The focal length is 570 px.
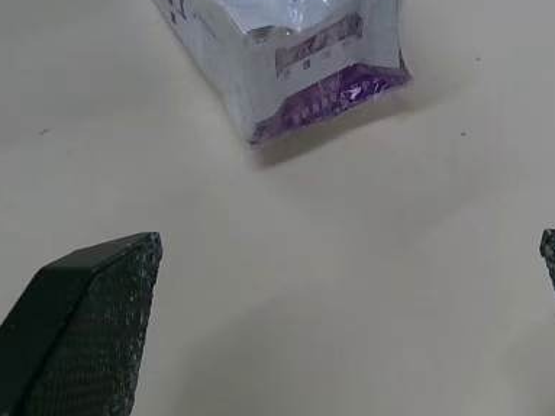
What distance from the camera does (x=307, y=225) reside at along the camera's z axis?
0.139 meters

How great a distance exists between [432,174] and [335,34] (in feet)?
0.147

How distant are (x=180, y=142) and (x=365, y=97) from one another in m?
0.053

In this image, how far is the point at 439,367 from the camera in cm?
10.9

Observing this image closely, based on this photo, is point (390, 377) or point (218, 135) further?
point (218, 135)

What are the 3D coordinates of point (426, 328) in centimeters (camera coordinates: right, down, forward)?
(3.1, 2.5, 11.6)

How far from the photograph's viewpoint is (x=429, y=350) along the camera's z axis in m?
0.112

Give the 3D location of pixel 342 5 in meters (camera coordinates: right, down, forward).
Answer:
(0.017, -0.051, 0.143)

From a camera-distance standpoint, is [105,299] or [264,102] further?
[264,102]

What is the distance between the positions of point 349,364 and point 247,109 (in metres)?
0.069

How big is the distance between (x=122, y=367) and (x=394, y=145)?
101 millimetres

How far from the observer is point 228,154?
15.4 centimetres

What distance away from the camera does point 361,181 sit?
14.9 centimetres

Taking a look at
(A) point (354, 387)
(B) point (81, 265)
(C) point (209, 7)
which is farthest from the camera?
(C) point (209, 7)

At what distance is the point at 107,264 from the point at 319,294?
0.182 feet

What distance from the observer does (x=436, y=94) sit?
172 mm

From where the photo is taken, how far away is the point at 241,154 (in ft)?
0.505

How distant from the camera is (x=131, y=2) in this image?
0.205m

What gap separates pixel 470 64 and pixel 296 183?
7.8cm

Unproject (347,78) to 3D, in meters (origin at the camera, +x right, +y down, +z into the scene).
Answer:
(0.019, -0.036, 0.157)

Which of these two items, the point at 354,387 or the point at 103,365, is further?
the point at 354,387

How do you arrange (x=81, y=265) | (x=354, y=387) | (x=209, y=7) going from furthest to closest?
(x=209, y=7)
(x=354, y=387)
(x=81, y=265)

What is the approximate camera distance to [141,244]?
9.5 centimetres
